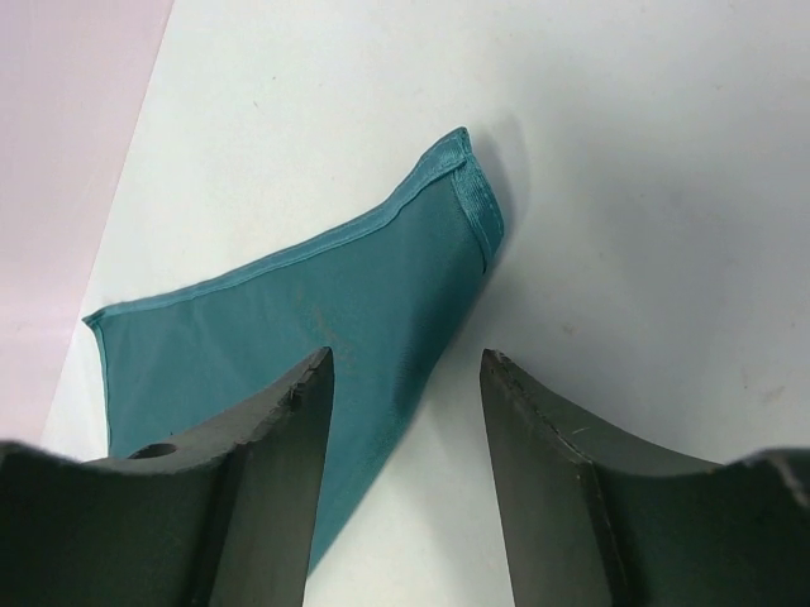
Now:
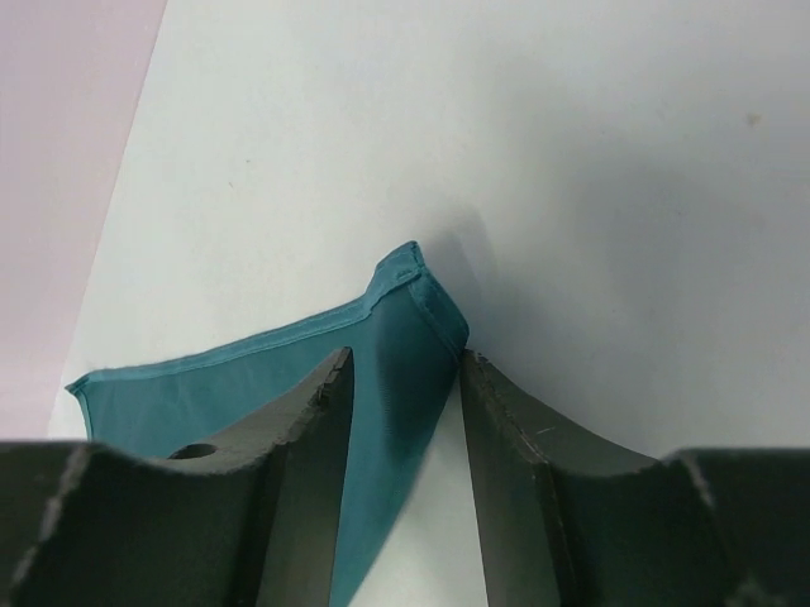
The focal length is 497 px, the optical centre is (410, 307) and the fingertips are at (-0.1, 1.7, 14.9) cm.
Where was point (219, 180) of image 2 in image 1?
[244, 99]
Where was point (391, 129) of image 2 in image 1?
[422, 34]
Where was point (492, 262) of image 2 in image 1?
[524, 161]
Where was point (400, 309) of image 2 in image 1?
[439, 201]
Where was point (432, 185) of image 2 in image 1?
[463, 87]
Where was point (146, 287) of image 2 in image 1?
[165, 215]
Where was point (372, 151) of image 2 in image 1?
[401, 58]
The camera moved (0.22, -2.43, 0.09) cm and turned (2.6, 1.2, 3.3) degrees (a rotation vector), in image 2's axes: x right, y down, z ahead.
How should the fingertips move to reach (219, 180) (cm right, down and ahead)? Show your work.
Same point in image 1: (244, 99)
Lens distortion: small
With the camera's turn undone = (244, 99) rotated by (-2.6, -1.2, -3.3) degrees = (224, 134)
Parallax in y = 134 - 180 = -46 px
Pixels from centre = 134 - 307 = -173 px
Depth = (focal length · move down - pixels from centre · move ahead) / parallax = (497 · (-2.43) - (-173) · 0.09) / (-46) = (-1207.71 - (-15.57)) / (-46) = -1192.14 / (-46) = 25.9 cm
Right of the camera ≈ -10.1 cm
Down from the camera ≈ -6.7 cm
From the fingertips = (right, down, depth) - fingertips = (-10.1, -6.7, 25.9) - (-0.1, 1.7, 14.9) = (-10.0, -8.4, 11.0) cm
Is that point where the fingertips would close? no
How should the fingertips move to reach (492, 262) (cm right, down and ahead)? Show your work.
Same point in image 1: (524, 161)
Lens distortion: small
With the camera's turn undone = (524, 161) rotated by (-2.6, -1.2, -3.3) degrees = (504, 180)
Parallax in y = 180 - 262 = -82 px
Pixels from centre = 180 - 307 = -127 px
Depth = (focal length · move down - pixels from centre · move ahead) / parallax = (497 · (-2.43) - (-127) · 0.09) / (-82) = (-1207.71 - (-11.43)) / (-82) = -1196.28 / (-82) = 14.6 cm
Right of the camera = (x - centre x) · depth / focal length = (492 - 410) · 14.6 / 497 = 2.4 cm
Down from the camera = (y - centre y) · depth / focal length = (262 - 307) · 14.6 / 497 = -1.3 cm
From the fingertips = (right, down, depth) - fingertips = (2.4, -1.3, 14.6) - (-0.1, 1.7, 14.9) = (2.5, -3.0, -0.3) cm
Is that point where the fingertips would close? no
